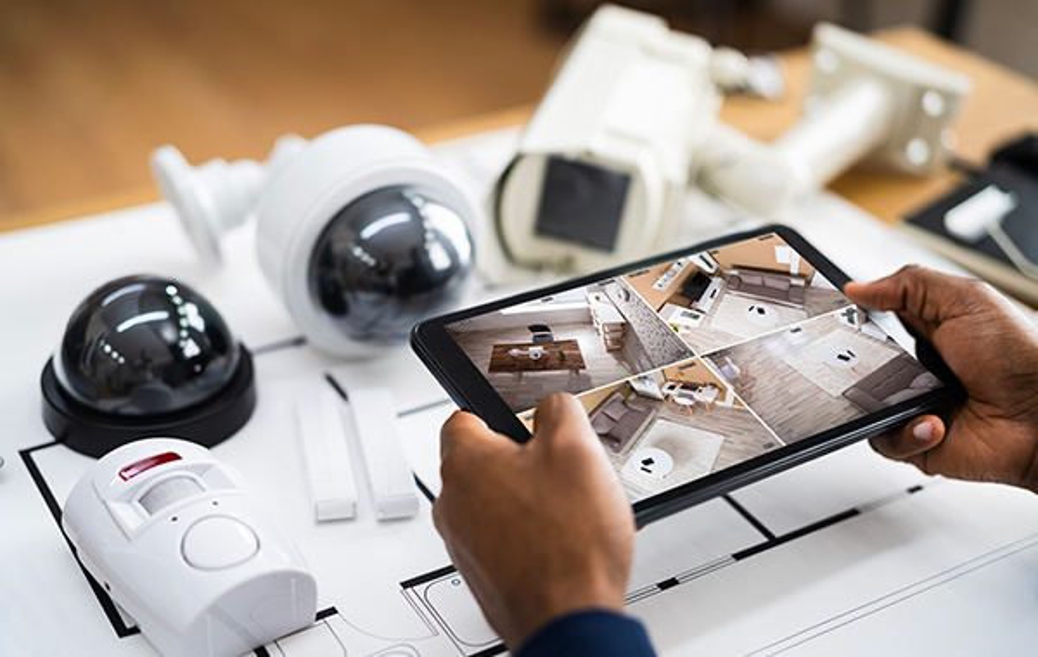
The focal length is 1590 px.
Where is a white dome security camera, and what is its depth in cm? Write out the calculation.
Position in the image: (339, 229)
Opposite edges: (156, 173), (471, 267)
Span in pixels = √((471 - 156)² + (267 - 173)²) = 329 px
Real span ≈ 14.8 cm
Distance from the camera = focal length × real span / span in pixels = 1590 × 14.8 / 329 = 71.5 cm
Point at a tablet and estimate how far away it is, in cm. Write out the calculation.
Position in the image: (692, 367)
Opposite edges: (417, 351), (957, 382)
Span in pixels = √((957 - 417)² + (382 - 351)²) = 541 px
Real span ≈ 21.9 cm
Distance from the camera = focal length × real span / span in pixels = 1590 × 21.9 / 541 = 64.4 cm
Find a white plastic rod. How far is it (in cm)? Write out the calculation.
Position in the image: (383, 453)
Opposite edges: (365, 388), (402, 517)
Span in pixels = √((402 - 365)² + (517 - 388)²) = 134 px
Real span ≈ 5.8 cm
Distance from the camera = focal length × real span / span in pixels = 1590 × 5.8 / 134 = 68.8 cm
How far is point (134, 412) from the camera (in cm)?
67.0
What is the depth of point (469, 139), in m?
0.95
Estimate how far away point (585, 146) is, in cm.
77.6
